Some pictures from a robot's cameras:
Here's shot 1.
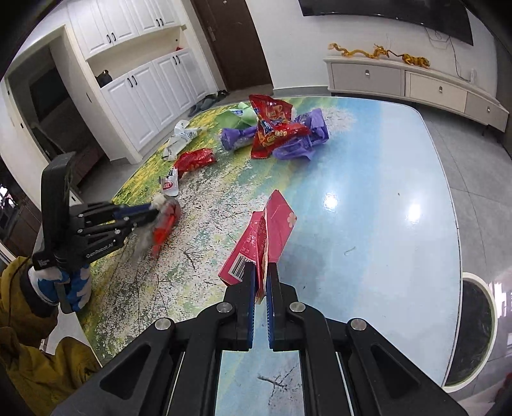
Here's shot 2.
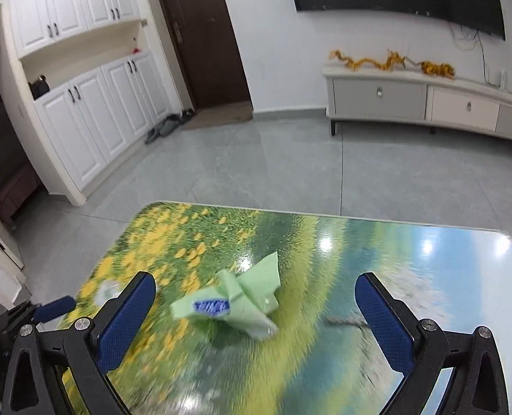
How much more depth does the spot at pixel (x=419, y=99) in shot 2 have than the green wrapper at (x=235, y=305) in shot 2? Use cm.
83.9 cm
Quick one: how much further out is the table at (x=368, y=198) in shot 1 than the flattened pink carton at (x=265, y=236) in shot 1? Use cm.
4.8 cm
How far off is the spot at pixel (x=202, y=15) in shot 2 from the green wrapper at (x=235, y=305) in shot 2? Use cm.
265.8 cm
